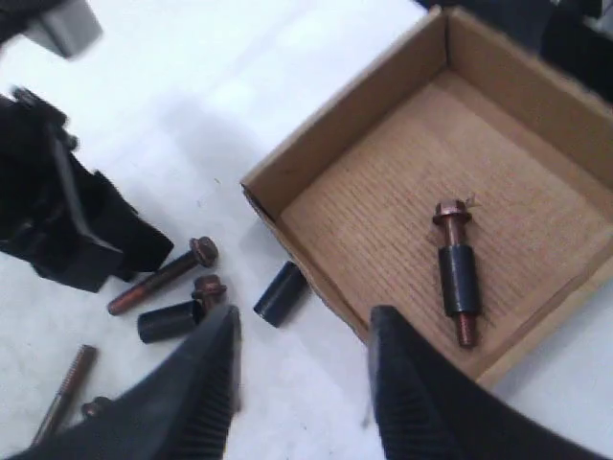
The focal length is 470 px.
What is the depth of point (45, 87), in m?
0.380
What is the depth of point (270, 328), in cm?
27.1
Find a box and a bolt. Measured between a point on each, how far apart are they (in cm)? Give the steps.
Box: pixel (456, 115), depth ≈ 29.0 cm
Bolt: pixel (203, 253), depth ≈ 28.6 cm
Difference in the image plane ≈ 17.6 cm
Depth difference = 29.0 - 28.6 = 0.4 cm
Straight-line distance = √(difference in the image plane² + depth difference²) = √(17.6² + 0.4²) = 17.6 cm
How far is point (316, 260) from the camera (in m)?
0.278
